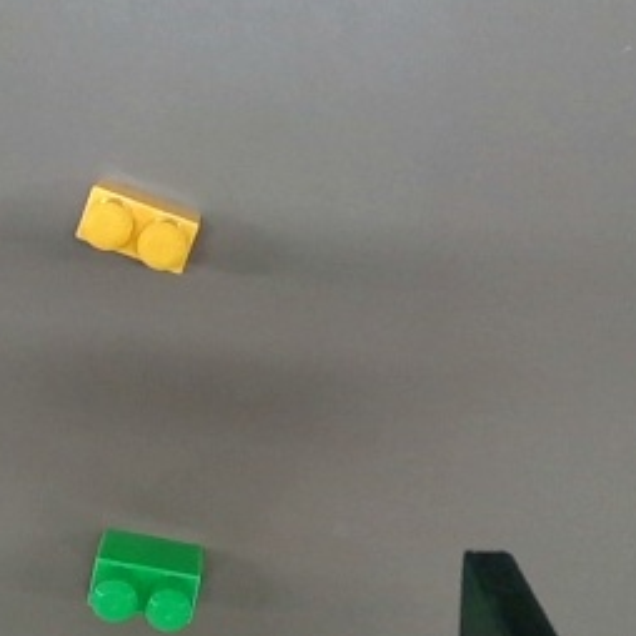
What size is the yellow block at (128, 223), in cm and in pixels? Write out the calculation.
Real size ≈ 6.1 cm
Opposite edges: (86, 208), (192, 247)
Apparent size = sqrt((192 - 86)^2 + (247 - 208)^2) = 113 px
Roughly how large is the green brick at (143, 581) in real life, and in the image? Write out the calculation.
Real size ≈ 6.3 cm
Opposite edges: (92, 572), (198, 591)
Apparent size = sqrt((198 - 92)^2 + (591 - 572)^2) = 108 px
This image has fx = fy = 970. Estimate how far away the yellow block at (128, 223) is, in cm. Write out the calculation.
Depth = focal length * real size / apparent size = 970 * 6.1 / 113 = 52.4 cm
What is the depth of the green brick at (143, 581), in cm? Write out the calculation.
Depth = focal length * real size / apparent size = 970 * 6.3 / 108 = 56.6 cm
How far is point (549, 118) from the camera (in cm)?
57.1
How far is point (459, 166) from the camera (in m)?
0.574
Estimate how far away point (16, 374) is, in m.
0.586
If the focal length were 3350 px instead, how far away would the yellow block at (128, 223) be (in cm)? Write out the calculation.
Depth = focal length * real size / apparent size = 3350 * 6.1 / 113 = 180.8 cm
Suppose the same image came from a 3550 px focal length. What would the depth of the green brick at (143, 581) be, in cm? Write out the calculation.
Depth = focal length * real size / apparent size = 3550 * 6.3 / 108 = 207.1 cm
